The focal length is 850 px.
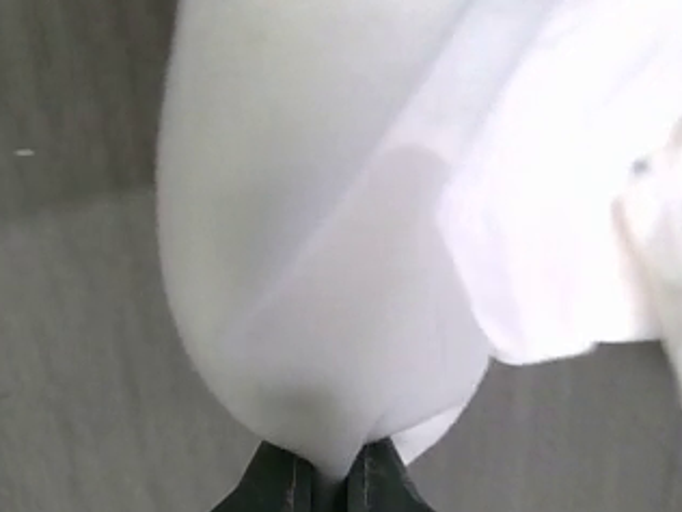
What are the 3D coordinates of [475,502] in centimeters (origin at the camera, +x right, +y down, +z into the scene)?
(4.9, 8.9, 30.0)

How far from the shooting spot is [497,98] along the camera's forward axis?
8.08 inches

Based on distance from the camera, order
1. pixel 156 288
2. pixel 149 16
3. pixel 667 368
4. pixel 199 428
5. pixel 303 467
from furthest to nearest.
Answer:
pixel 667 368 > pixel 199 428 > pixel 156 288 > pixel 149 16 > pixel 303 467

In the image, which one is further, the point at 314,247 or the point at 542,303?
the point at 542,303

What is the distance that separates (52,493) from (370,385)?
0.416ft

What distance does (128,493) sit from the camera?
0.760 ft

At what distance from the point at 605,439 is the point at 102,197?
8.50 inches

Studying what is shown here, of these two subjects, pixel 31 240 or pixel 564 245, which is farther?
pixel 564 245

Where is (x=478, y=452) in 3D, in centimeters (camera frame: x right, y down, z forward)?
(4.8, 6.8, 28.9)

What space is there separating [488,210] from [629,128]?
5.0 cm

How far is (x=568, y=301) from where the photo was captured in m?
0.246

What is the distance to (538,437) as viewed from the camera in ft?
0.987

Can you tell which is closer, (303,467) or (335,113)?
(303,467)

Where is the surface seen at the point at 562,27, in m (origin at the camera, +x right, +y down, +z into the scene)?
(0.054, -0.055, 0.210)

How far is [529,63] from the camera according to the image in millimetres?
208

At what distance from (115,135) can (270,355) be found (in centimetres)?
8.4

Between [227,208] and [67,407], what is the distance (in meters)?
0.106

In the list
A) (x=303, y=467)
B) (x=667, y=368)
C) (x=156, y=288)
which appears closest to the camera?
(x=303, y=467)

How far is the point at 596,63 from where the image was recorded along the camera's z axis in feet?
0.719

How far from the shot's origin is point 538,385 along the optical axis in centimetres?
28.9

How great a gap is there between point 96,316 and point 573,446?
18.9 cm

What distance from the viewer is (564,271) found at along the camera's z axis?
0.241m

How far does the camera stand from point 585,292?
24.9 cm
